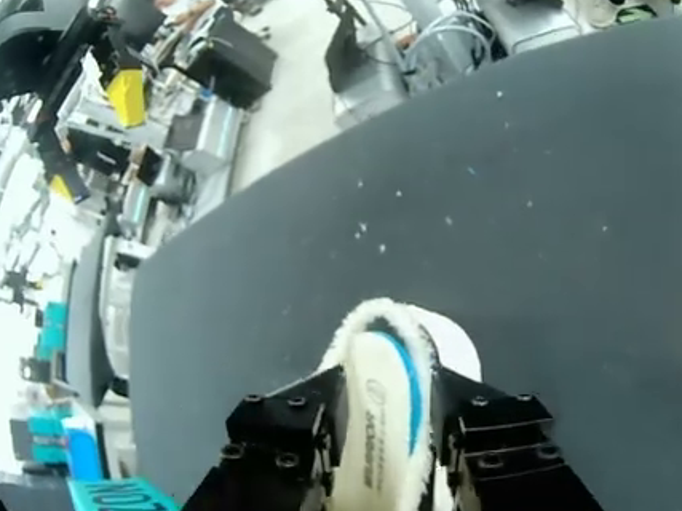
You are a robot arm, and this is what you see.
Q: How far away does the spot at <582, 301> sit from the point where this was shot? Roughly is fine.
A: Around 14cm
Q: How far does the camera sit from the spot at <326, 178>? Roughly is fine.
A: Around 29cm
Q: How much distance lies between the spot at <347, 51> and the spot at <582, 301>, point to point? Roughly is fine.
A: Around 103cm
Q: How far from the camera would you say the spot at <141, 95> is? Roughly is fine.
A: Around 18cm
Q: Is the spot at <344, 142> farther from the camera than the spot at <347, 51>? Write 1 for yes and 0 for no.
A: 0
